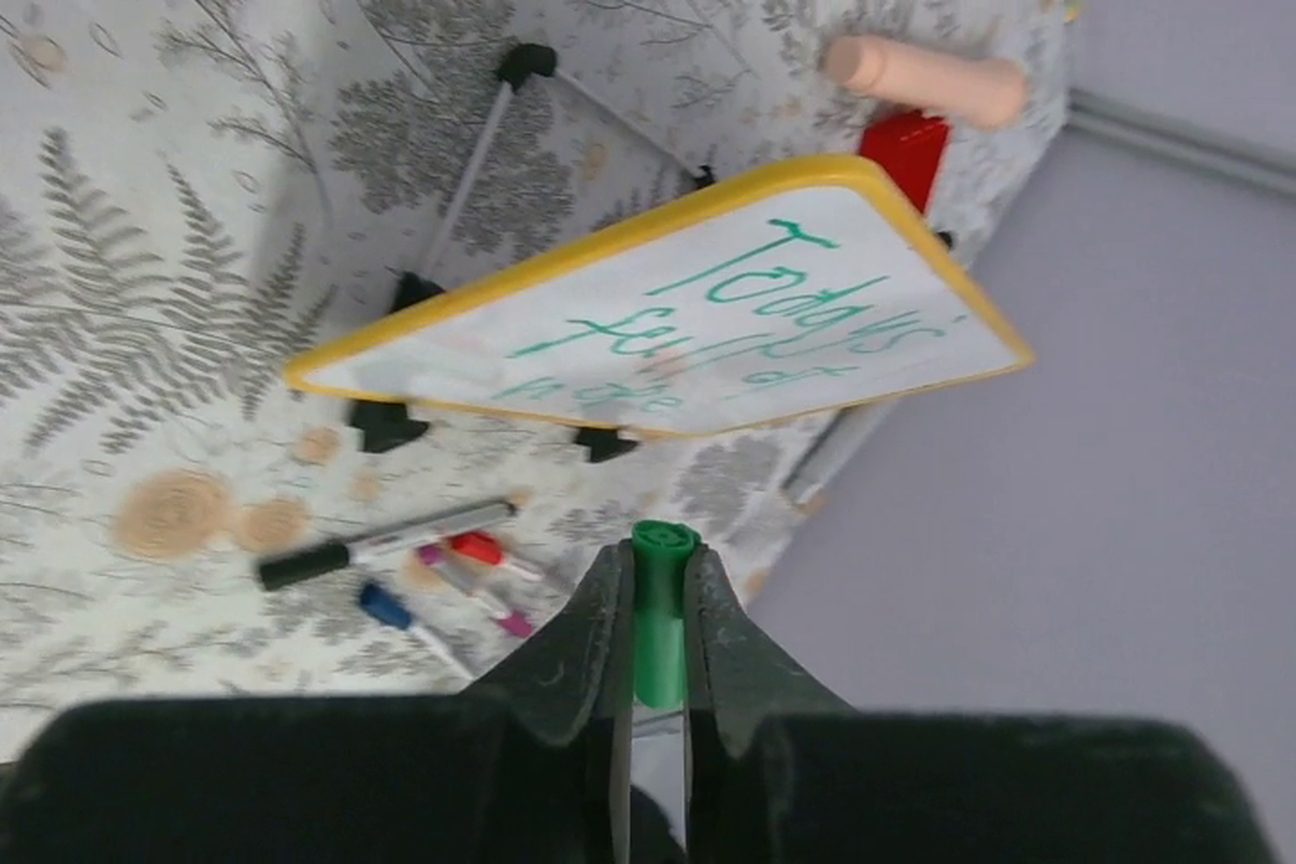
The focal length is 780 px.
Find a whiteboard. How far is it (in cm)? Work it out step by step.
Location: (774, 301)
Opposite edges: (311, 389), (947, 255)
Span in the image = sqrt((947 - 311)^2 + (389 - 255)^2) = 650 px
Physical span: about 21.9 cm
Depth = focal length * physical span / span in the image = 780 * 21.9 / 650 = 26.3 cm
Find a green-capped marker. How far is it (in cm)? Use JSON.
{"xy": [663, 540], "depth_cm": 13.0}
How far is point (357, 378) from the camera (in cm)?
27.0
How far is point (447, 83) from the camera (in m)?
0.280
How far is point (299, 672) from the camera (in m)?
0.384
